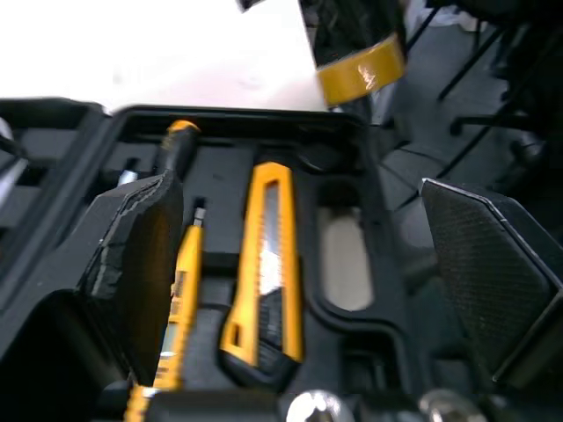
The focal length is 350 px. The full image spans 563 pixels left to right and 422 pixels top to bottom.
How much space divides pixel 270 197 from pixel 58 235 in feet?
0.381

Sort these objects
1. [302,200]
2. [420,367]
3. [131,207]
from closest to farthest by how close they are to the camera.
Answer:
[131,207], [420,367], [302,200]

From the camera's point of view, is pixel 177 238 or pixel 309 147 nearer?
pixel 177 238

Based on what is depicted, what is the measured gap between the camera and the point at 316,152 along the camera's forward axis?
0.236 meters

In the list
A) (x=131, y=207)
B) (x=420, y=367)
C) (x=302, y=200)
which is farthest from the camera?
(x=302, y=200)

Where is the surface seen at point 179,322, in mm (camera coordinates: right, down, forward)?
(-47, 51, 158)

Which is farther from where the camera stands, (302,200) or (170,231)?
(302,200)

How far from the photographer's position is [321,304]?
0.556 ft

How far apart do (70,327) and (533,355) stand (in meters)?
0.080

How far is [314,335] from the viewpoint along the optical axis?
162mm

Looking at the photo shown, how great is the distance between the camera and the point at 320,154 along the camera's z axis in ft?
0.770

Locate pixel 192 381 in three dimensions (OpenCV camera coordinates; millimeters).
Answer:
(-38, 72, 144)

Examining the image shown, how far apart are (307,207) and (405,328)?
84mm

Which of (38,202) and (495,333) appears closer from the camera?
(495,333)

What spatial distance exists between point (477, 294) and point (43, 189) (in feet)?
0.727

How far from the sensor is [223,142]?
24.7 cm

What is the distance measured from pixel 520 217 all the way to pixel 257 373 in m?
0.119

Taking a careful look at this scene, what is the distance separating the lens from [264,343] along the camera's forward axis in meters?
0.156

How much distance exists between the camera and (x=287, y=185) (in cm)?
21.4

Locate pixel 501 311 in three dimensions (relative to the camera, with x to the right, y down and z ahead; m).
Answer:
(0.043, 0.020, 0.067)

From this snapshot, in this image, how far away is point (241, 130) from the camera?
0.245 meters

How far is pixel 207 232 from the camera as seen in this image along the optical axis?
0.192 meters

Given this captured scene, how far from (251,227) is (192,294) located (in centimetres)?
4.9
